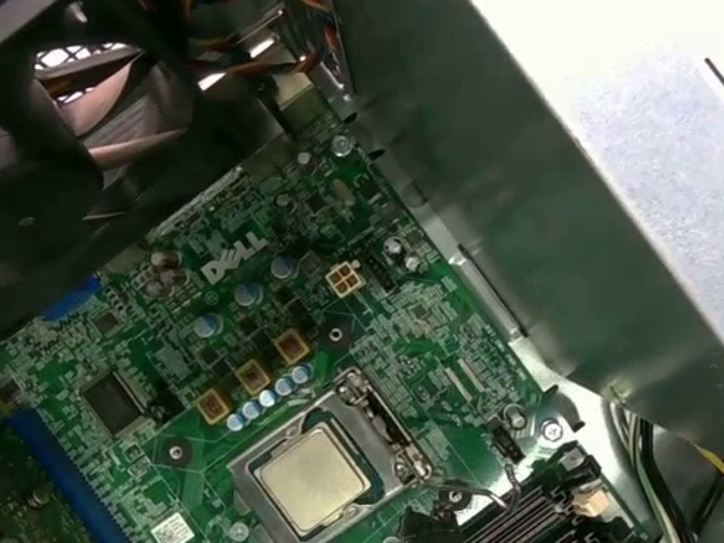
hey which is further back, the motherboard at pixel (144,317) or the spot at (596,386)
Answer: motherboard at pixel (144,317)
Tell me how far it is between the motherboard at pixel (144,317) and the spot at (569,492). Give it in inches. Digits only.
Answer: 6.7
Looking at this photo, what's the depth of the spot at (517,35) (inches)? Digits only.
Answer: 3.0
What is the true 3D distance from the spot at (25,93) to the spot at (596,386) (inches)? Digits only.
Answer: 6.2
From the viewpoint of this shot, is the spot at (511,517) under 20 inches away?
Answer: yes
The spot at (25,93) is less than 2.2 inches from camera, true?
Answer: no
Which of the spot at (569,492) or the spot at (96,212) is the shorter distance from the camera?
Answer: spot at (96,212)
